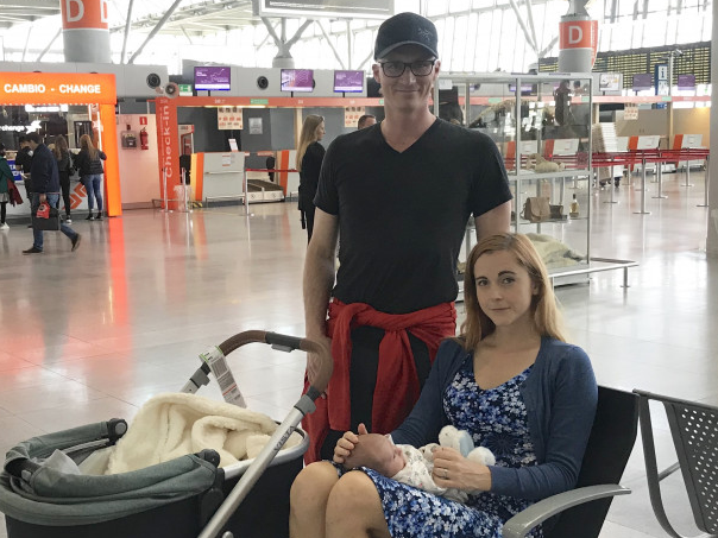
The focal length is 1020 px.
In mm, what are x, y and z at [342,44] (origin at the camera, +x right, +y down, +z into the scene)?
(-835, -11574, 53128)

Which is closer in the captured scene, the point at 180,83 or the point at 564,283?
the point at 564,283

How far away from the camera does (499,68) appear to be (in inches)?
1721

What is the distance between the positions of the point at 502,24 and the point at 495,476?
43.1 metres

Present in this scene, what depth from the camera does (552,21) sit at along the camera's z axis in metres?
41.9

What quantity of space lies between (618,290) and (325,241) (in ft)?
22.3

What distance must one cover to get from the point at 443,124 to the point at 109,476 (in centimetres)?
127

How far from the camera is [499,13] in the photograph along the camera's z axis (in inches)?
1717

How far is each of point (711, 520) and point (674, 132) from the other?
32655 millimetres

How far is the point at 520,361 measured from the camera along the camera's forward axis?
250 cm

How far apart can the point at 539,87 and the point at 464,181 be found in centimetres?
689

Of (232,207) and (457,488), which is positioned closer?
(457,488)

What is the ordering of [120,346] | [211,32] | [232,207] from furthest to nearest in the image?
[211,32] → [232,207] → [120,346]

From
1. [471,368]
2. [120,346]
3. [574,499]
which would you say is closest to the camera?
[574,499]

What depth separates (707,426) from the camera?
243 cm

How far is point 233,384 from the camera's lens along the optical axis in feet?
9.02

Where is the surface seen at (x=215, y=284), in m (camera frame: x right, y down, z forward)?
(-1.44, 0.16, 10.22)

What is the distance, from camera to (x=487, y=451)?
2397mm

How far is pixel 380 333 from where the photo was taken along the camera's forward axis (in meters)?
2.73

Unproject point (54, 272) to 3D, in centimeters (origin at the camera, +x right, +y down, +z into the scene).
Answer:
(-346, 4, 1154)

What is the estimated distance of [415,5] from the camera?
1684cm

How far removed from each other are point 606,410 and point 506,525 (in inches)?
18.5

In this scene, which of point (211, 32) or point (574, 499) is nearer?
point (574, 499)
